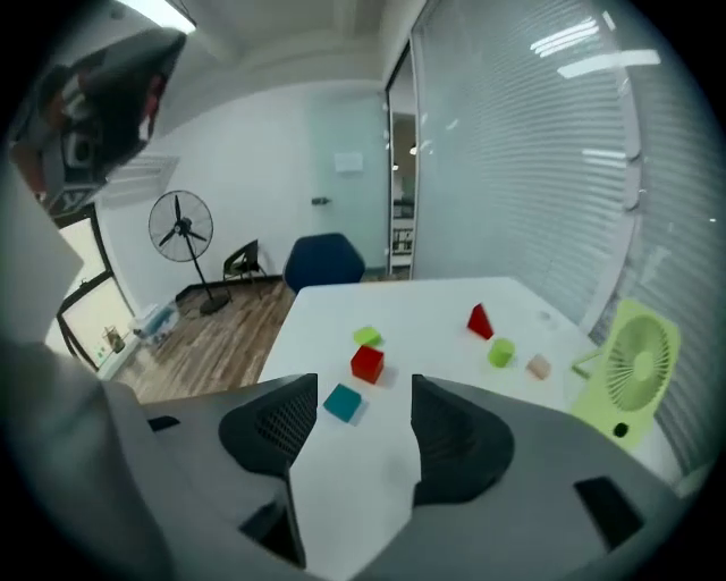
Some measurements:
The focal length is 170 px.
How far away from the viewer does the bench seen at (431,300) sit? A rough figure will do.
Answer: 0.34 meters
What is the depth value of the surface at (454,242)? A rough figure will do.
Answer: 0.73 meters
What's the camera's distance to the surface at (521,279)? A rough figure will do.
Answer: 0.40 meters
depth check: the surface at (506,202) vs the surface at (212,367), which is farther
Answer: the surface at (212,367)
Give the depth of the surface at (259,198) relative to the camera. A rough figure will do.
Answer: 1.63 meters
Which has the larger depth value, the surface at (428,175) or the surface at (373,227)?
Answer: the surface at (373,227)
